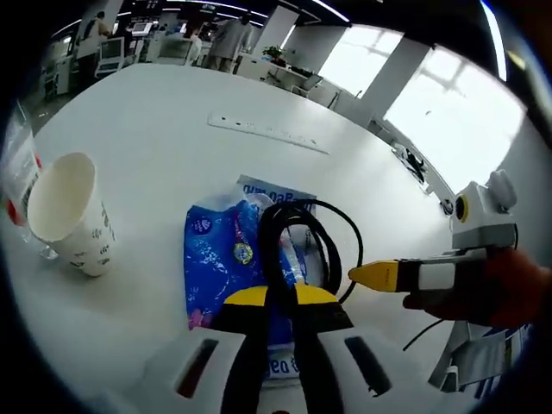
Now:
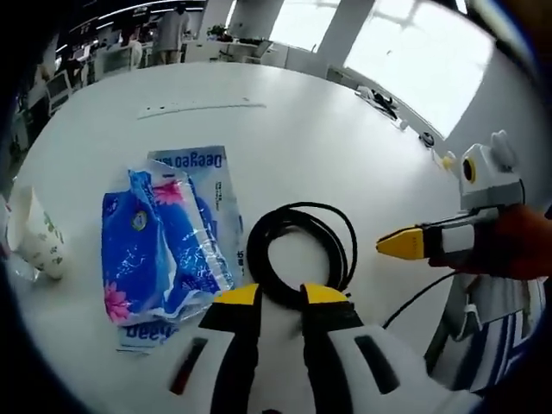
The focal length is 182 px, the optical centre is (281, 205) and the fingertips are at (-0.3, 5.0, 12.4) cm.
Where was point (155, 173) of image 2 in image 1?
[263, 208]
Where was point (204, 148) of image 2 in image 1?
[297, 192]
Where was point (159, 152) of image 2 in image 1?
[253, 179]
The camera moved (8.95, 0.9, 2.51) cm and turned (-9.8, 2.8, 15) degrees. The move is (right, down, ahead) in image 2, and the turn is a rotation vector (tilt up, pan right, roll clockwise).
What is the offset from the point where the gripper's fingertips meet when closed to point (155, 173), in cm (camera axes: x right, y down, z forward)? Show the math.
Match in image 1: (263, 208)
Lens distortion: too large to triangulate
Depth by eye ≈ 15.9 cm
Right of the camera ≈ -13.4 cm
Down from the camera ≈ -3.4 cm
From the fingertips = (right, down, depth) - fingertips = (-13.4, -3.4, 15.9) - (-0.3, 5.0, 12.4) = (-13.1, -8.4, 3.5) cm
If I closed now, would that point be between the fingertips? no
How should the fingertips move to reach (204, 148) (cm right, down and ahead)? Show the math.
Match in image 1: (297, 192)
Lens distortion: too large to triangulate
Depth by eye ≈ 19.0 cm
Right of the camera ≈ -8.8 cm
Down from the camera ≈ -6.5 cm
From the fingertips = (right, down, depth) - fingertips = (-8.8, -6.5, 19.0) - (-0.3, 5.0, 12.4) = (-8.5, -11.5, 6.6) cm
If I closed now, would that point be between the fingertips? no
